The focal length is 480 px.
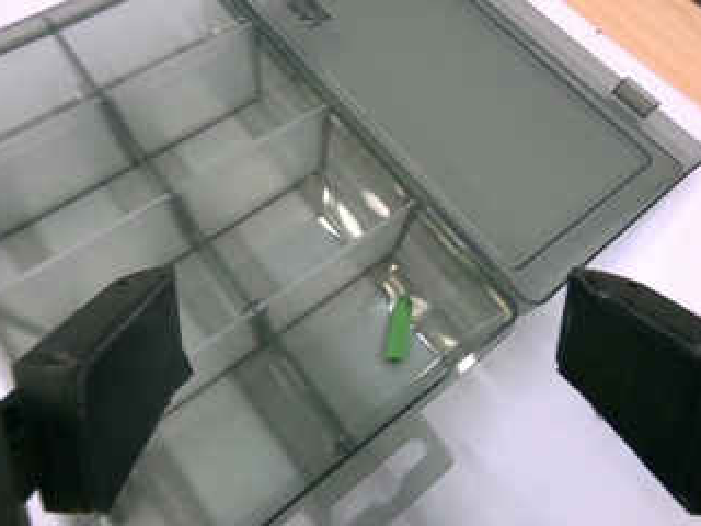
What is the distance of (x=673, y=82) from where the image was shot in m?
0.280

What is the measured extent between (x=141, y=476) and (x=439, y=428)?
0.338 ft

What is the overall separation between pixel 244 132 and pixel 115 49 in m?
0.065

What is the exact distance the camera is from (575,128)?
8.86 inches

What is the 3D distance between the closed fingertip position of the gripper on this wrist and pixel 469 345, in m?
0.056

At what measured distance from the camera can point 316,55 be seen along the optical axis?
0.227 metres

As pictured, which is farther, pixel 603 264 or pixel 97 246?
pixel 603 264

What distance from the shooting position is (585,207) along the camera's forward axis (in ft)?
0.687

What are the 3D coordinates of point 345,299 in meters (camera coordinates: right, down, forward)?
(-0.002, 0.014, 0.185)

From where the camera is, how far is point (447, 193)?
0.205 m

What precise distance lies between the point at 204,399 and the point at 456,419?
0.296 ft

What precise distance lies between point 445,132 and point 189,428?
0.163 m

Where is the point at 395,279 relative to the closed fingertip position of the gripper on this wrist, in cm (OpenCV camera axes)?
(1.4, 0.0, 7.7)

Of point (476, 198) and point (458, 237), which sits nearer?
point (458, 237)

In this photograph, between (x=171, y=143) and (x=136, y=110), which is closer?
(x=136, y=110)

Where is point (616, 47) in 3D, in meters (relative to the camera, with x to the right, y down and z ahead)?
(0.140, -0.114, 0.255)

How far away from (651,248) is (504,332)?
0.107 meters

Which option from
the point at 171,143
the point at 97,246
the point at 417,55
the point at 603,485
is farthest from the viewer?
the point at 417,55

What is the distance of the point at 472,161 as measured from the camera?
0.214 metres

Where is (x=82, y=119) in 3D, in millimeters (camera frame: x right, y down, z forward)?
(-95, -51, 163)

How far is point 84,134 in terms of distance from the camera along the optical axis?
0.169 metres

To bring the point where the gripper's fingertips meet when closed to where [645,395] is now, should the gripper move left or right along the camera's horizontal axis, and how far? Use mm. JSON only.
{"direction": "right", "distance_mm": 42}

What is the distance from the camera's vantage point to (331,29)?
23.6 centimetres

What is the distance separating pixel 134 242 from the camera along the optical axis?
15.7cm

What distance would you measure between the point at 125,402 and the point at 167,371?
1.6 centimetres

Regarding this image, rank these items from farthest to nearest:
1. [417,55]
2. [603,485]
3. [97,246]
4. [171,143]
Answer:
[417,55]
[171,143]
[603,485]
[97,246]

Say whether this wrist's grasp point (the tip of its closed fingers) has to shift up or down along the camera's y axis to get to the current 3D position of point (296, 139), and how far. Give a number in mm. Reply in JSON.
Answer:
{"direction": "up", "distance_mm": 52}
